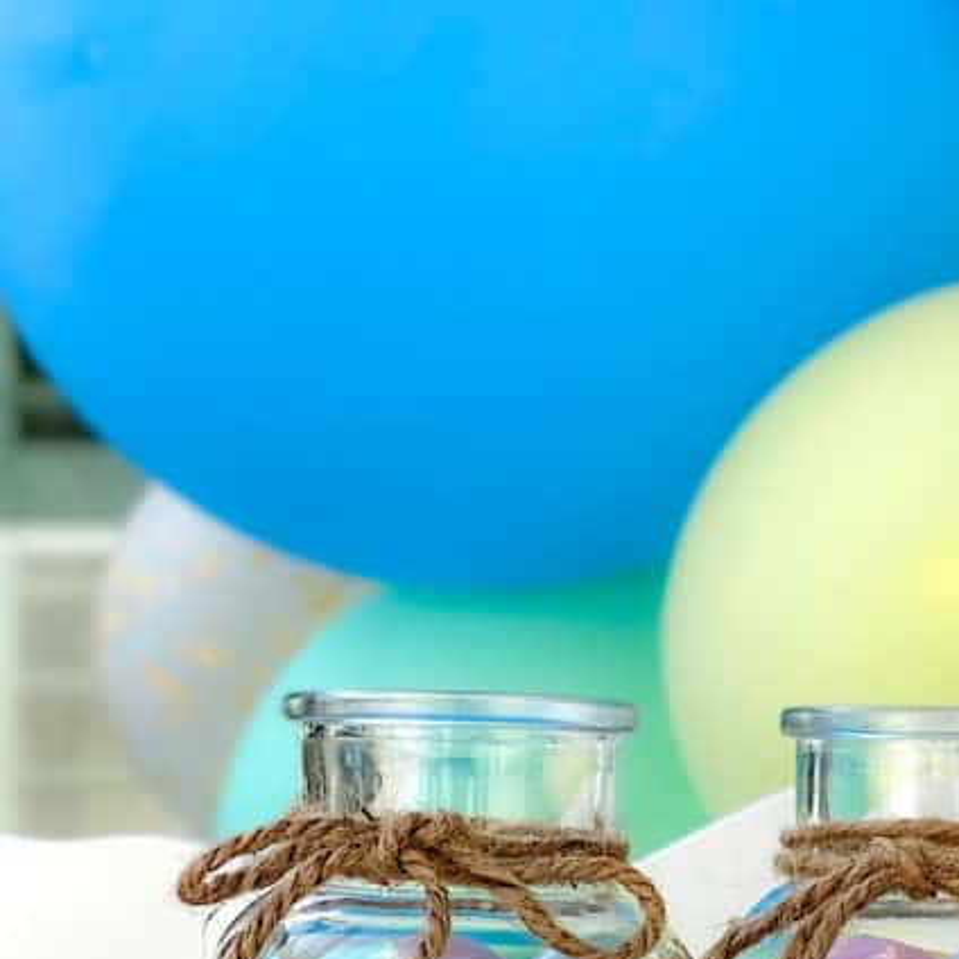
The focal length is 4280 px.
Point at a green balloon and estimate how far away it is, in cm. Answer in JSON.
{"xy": [482, 663], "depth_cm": 155.3}
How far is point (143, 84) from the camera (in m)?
1.378
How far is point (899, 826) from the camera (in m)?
0.931
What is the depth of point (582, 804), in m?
0.940
